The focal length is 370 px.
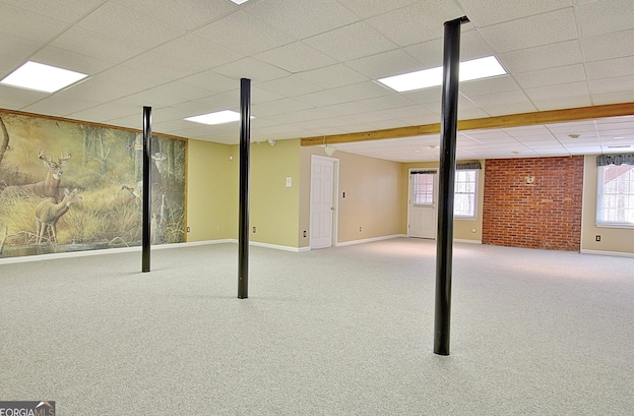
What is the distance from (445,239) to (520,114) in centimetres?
332

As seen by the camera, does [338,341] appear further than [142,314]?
No

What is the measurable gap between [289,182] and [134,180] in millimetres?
2986

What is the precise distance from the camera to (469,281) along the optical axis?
5.14m

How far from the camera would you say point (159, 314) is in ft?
11.2

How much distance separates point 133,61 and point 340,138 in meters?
4.24

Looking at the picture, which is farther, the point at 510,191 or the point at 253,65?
the point at 510,191

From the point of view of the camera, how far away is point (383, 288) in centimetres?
461

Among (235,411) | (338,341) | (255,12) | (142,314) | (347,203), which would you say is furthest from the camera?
(347,203)

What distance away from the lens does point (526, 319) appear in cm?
349

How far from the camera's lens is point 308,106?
481cm

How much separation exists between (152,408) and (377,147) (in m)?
6.95

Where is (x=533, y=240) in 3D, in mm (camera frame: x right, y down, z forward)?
(5393, 808, 9171)

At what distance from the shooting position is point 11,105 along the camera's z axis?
5229 mm

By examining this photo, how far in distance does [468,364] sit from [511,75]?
8.62 ft

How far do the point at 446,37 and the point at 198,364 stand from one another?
277cm

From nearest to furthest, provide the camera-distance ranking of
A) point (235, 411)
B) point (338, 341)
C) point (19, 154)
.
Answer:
point (235, 411) < point (338, 341) < point (19, 154)

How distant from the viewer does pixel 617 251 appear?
8.12 m

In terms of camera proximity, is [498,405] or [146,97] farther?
[146,97]

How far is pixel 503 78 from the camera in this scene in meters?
3.57

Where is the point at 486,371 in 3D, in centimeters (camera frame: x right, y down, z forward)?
(111, 107, 242)

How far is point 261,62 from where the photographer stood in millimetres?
3308

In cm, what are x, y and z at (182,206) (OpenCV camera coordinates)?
(-287, -2, 788)
